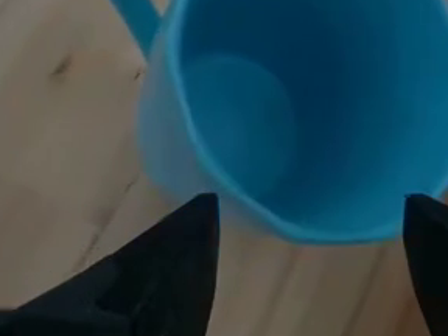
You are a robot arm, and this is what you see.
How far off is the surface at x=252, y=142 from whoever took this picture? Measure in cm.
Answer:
20.0
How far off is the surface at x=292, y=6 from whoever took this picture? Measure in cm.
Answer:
15.6
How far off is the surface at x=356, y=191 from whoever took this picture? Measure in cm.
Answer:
14.3
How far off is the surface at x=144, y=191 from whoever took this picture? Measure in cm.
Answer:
19.5
